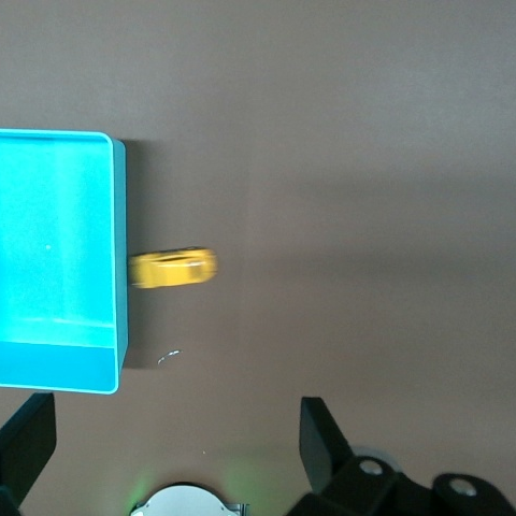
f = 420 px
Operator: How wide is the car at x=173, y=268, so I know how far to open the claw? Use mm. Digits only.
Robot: 50
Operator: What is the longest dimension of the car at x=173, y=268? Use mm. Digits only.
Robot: 121
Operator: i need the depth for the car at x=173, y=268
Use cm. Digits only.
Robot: 57.5
